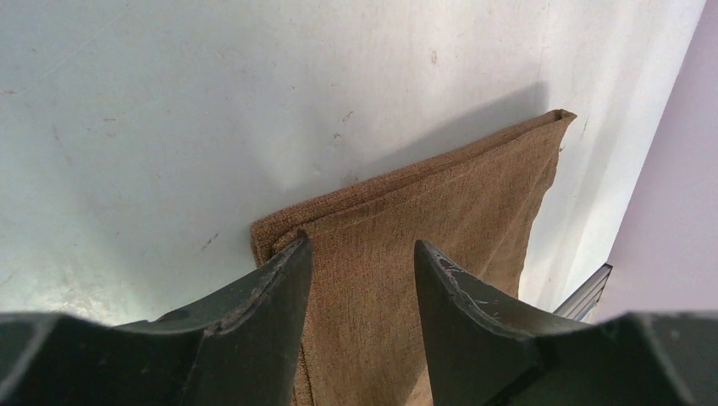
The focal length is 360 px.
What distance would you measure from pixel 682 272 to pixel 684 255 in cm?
3.2

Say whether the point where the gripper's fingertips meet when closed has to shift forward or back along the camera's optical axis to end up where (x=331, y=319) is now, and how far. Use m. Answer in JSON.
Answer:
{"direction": "forward", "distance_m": 0.019}

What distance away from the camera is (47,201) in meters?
0.091

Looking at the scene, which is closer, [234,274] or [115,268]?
[115,268]

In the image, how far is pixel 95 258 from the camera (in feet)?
0.337

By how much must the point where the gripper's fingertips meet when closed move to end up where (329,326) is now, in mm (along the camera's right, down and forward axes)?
(-13, 39, 20)

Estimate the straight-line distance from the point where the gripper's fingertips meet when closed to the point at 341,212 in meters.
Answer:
0.016

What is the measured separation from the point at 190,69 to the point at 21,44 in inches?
1.39

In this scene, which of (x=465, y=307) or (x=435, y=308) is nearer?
(x=465, y=307)

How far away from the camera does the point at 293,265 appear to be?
12.1 centimetres

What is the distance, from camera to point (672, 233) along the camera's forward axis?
599 mm

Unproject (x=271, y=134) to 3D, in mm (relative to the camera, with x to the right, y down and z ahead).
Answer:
(-31, -24, 126)

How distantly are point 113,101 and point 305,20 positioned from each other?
63mm

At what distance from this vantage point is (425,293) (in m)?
0.117

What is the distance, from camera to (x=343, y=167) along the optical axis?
0.153 metres

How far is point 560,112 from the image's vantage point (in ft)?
0.854

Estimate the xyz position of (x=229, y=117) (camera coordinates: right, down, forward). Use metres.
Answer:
(-0.041, -0.028, 0.115)

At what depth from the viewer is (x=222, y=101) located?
111 mm

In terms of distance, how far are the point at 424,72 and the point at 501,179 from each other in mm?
93

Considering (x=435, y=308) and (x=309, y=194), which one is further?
(x=309, y=194)

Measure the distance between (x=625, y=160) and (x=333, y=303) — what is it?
486 mm

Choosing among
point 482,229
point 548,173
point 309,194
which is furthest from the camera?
point 548,173

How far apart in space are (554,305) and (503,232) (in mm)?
312

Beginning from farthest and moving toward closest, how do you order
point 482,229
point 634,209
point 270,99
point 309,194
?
1. point 634,209
2. point 482,229
3. point 309,194
4. point 270,99

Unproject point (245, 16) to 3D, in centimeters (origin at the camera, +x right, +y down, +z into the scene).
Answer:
(-3.4, -5.6, 10.7)

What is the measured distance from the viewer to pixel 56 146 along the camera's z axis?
89mm

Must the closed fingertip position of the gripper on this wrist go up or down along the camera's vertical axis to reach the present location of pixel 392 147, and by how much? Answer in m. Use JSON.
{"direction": "up", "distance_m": 0.044}
